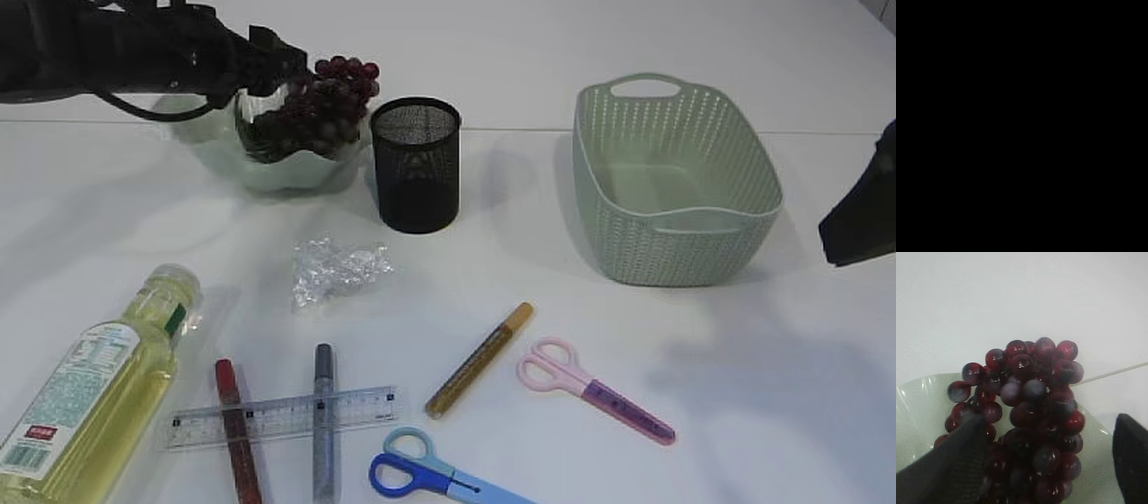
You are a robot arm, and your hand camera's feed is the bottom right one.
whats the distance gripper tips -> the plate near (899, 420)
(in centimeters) 15.0
